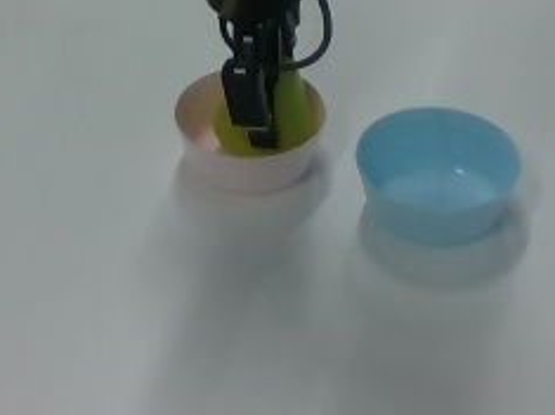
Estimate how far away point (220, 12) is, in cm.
100.3
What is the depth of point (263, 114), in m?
1.02
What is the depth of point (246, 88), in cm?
99.8
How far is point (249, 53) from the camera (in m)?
1.00
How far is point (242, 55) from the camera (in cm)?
100.4
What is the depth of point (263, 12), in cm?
99.0
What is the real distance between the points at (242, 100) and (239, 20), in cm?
5.7
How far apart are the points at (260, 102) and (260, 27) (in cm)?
5.3
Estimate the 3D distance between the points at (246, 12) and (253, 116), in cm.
8.1
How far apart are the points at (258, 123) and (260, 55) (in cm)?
5.0
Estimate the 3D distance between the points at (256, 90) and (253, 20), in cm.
4.9
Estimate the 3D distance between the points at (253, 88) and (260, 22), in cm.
4.6
